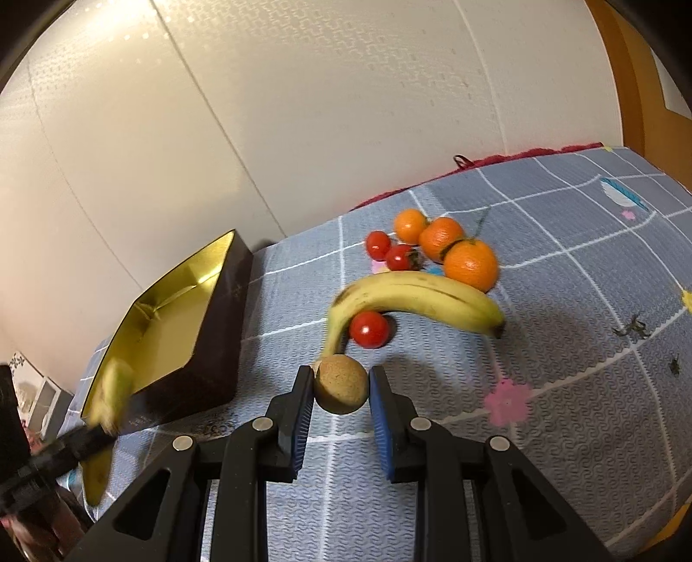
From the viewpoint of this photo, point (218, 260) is 392 mm away.
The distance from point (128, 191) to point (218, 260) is 252 mm.
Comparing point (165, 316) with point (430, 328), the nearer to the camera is point (430, 328).
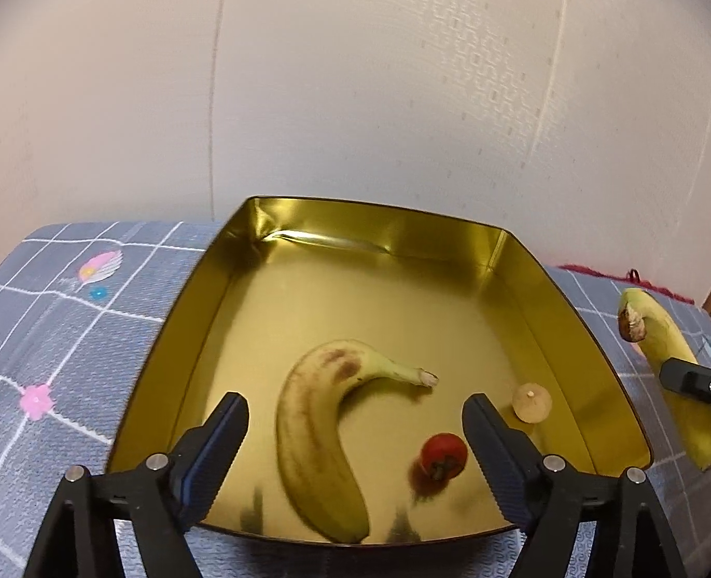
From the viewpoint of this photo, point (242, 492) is 130 mm away.
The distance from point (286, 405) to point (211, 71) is 367 mm.
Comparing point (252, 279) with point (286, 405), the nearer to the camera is point (286, 405).
